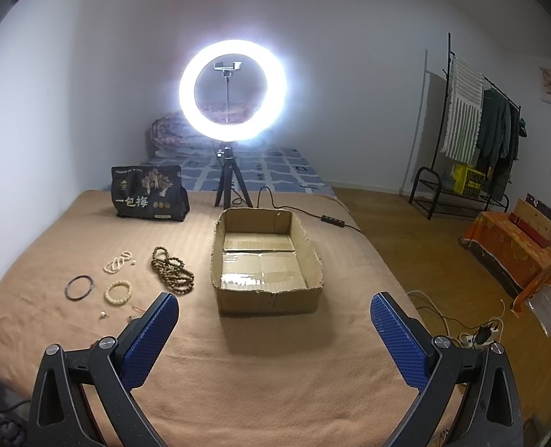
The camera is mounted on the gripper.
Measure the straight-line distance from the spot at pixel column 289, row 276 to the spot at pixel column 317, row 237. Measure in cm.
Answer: roughly 17.8 centimetres
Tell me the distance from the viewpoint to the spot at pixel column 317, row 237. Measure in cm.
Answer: Looks like 56.8 centimetres.
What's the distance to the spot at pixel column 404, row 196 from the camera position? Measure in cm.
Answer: About 199.2 centimetres.
